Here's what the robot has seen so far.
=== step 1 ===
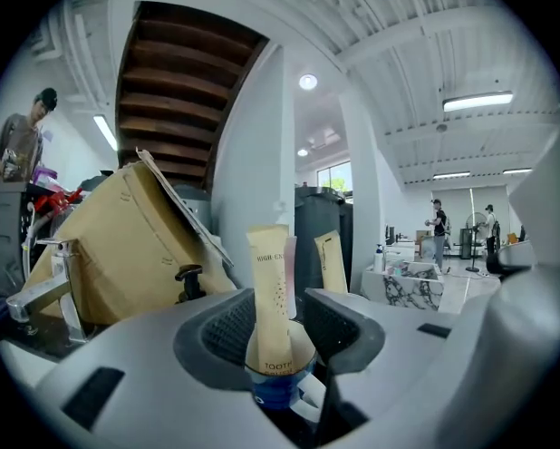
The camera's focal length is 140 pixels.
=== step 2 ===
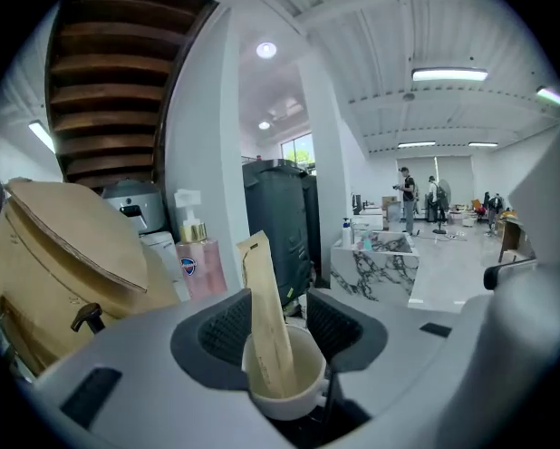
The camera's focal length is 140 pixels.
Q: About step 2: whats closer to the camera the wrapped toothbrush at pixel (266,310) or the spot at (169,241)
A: the wrapped toothbrush at pixel (266,310)
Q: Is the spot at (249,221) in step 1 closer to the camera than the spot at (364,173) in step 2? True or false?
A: true
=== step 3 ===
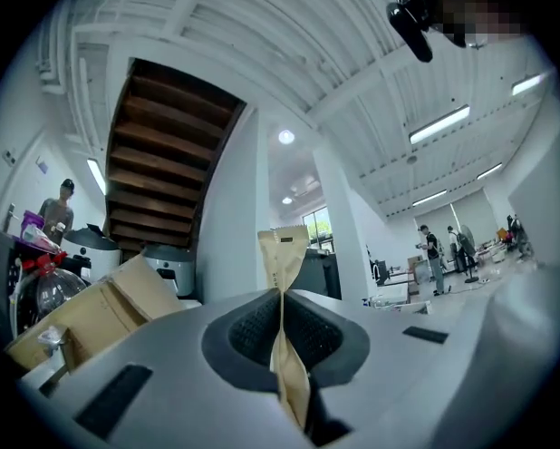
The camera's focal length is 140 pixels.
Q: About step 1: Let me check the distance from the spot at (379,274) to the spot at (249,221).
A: roughly 84.0 cm
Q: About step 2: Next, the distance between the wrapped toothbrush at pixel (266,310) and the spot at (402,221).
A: roughly 586.9 cm
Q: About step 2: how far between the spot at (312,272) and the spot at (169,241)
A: roughly 113.4 cm
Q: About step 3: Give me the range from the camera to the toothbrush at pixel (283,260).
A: roughly 11.0 cm
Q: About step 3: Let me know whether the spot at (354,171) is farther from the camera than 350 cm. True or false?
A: false
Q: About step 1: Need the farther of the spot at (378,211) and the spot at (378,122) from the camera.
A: the spot at (378,122)
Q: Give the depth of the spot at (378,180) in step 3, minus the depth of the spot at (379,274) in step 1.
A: 181.2 cm
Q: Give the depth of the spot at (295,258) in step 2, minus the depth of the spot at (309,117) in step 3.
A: -43.2 cm
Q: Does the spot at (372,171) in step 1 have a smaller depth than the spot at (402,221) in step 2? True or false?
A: true
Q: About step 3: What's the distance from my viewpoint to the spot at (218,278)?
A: roughly 100.5 cm
